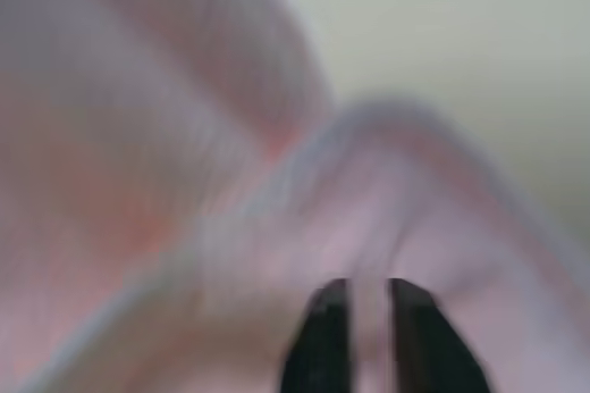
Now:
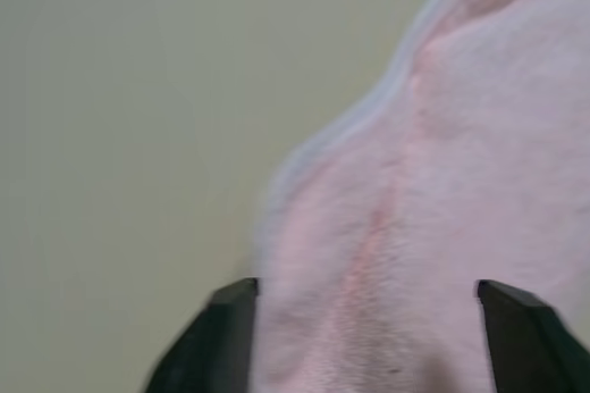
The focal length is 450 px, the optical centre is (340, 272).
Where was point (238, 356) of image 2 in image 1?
on the gripper
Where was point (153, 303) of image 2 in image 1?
out of view
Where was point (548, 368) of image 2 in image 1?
on the gripper
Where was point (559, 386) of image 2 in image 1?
on the gripper
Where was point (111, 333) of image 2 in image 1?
out of view
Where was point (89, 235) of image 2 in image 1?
out of view
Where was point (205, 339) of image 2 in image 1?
on the gripper
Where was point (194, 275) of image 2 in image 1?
out of view
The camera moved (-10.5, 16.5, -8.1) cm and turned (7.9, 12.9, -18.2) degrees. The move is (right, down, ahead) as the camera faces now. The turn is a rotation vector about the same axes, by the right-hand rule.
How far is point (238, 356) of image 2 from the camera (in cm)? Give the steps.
Match in image 1: it moves with the camera, so can't triangulate
Estimated depth ~ 10.2 cm
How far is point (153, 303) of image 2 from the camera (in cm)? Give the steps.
Match in image 1: out of view, so can't triangulate
Estimated depth ~ 20.5 cm
